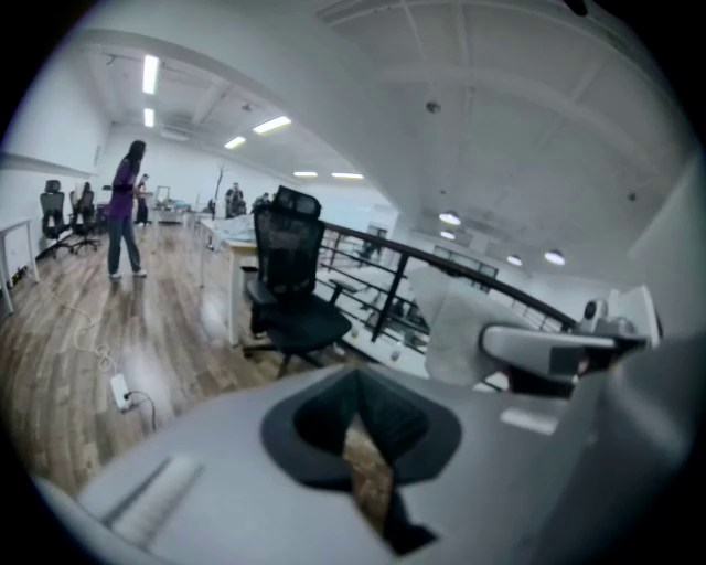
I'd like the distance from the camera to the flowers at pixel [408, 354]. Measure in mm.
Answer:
I can't see the flowers here.
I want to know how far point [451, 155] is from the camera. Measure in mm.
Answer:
2843mm.
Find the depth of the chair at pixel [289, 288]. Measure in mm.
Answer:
1059mm.
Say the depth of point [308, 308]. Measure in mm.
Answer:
1038mm.
